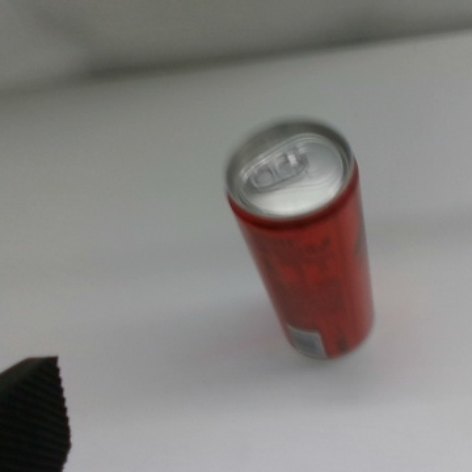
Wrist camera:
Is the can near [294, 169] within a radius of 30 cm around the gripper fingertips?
yep

